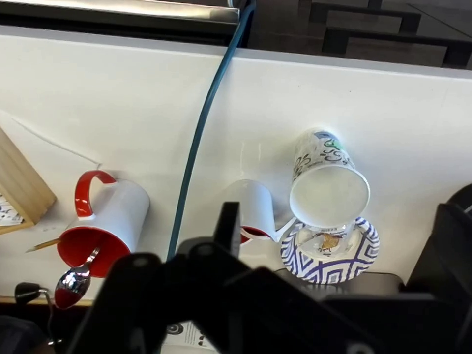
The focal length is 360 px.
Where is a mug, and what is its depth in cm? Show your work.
Pixel: (120, 212)
Edges: (77, 217), (139, 236)
Size in pixels = √((139 - 77)² + (236 - 217)²) = 65 px
True size ≈ 7.8 cm
Distance from the camera = focal length × true size / size in pixels = 360 × 7.8 / 65 = 43.2 cm
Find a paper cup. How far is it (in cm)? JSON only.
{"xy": [326, 181], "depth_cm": 38.2}
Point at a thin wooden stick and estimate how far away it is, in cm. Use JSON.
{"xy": [44, 244], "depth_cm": 58.7}
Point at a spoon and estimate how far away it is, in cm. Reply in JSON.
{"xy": [73, 280], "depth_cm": 44.0}
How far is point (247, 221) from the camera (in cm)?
43.5
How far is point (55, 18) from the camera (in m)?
0.438
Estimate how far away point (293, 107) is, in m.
0.452
